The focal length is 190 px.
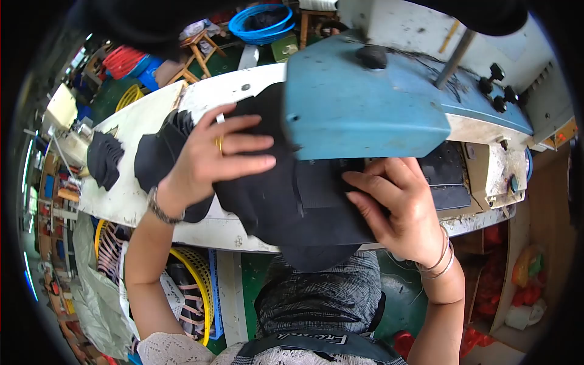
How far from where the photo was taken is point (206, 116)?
0.629ft

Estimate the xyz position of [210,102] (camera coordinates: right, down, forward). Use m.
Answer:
(-0.274, -0.249, 0.500)

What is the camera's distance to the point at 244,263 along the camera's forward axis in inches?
44.38

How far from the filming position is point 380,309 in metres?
0.391

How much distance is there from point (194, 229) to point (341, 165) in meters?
0.395

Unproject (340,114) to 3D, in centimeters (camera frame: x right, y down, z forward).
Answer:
(2.3, -3.7, 9.6)

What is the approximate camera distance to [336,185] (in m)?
0.207

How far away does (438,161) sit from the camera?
0.192 metres

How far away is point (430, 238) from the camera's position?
0.462 ft

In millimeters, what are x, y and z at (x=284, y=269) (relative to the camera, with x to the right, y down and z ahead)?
(-36, 232, 457)

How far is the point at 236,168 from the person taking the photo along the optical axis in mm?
183

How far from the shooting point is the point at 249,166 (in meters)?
0.193

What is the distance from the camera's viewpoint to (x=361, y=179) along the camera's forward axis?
0.172 metres
